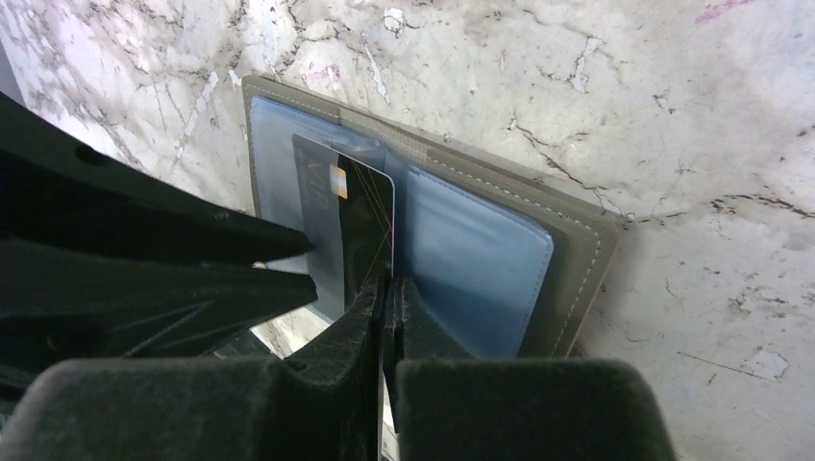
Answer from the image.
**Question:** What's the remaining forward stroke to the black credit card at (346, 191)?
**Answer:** 2.9 cm.

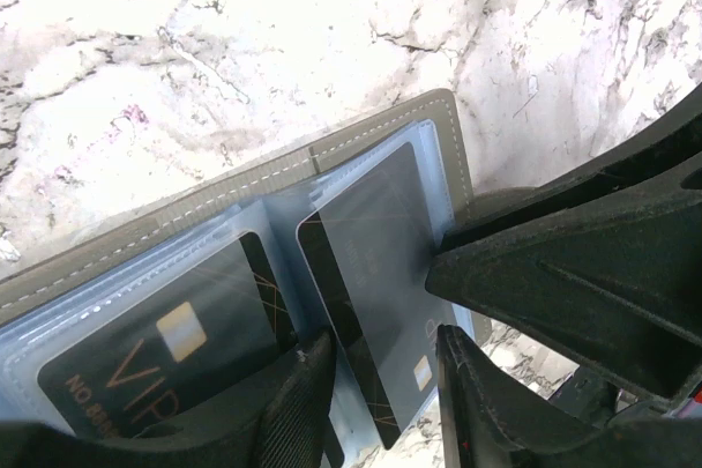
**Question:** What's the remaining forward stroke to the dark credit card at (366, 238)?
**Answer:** 1.9 cm.

